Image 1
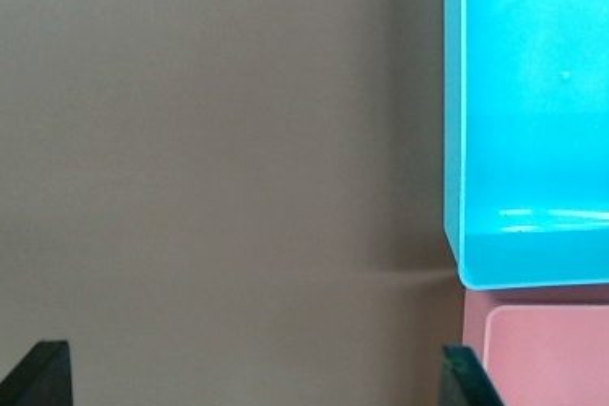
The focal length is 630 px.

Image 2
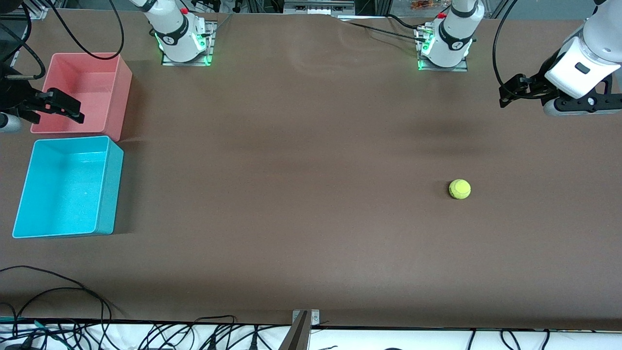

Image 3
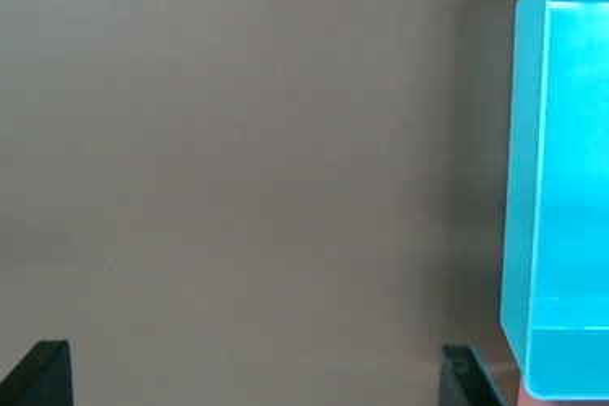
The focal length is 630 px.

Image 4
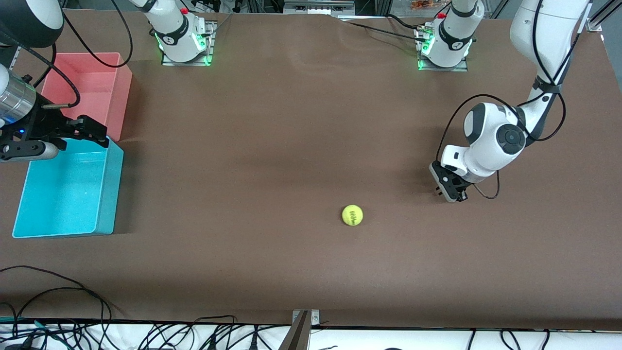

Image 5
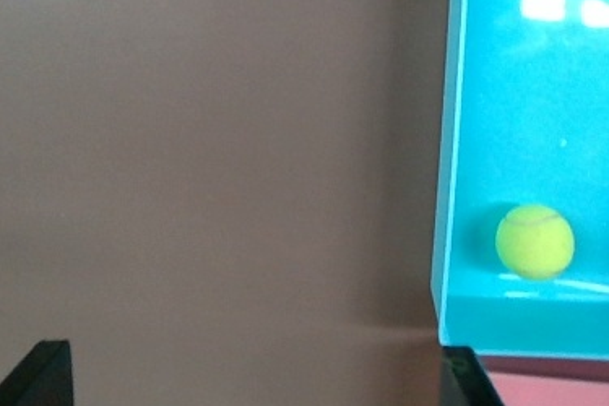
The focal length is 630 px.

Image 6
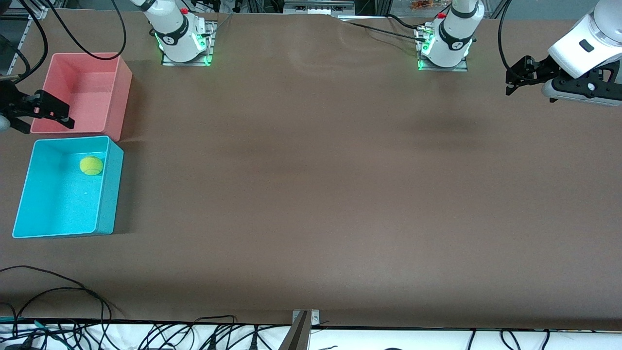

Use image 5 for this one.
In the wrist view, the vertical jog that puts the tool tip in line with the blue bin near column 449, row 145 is 0.008 m up.
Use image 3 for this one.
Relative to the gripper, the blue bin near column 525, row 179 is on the right.
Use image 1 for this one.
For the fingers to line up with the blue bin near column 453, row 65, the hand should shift 0.138 m to the right.
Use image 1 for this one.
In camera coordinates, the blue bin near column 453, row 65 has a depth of 0.513 m.
